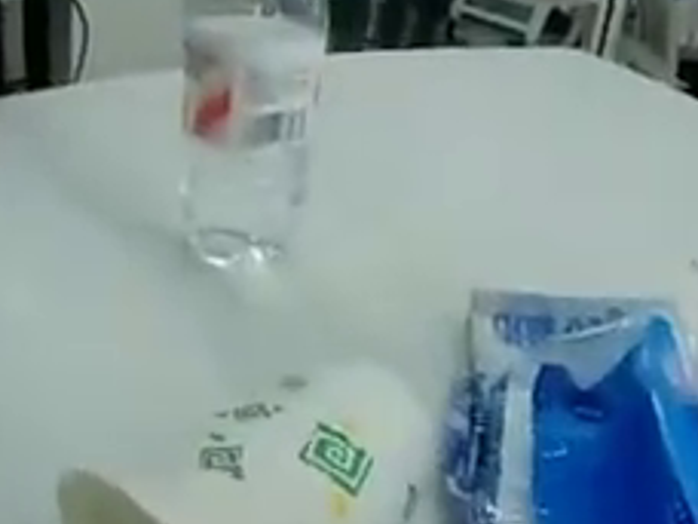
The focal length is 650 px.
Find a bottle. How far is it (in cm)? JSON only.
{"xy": [255, 38], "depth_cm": 24.5}
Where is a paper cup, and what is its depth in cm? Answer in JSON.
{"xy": [295, 494], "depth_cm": 12.6}
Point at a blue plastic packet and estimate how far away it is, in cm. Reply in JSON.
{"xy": [607, 467], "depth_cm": 18.8}
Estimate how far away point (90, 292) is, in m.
0.28
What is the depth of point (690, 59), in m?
2.03
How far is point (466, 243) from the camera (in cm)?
36.0
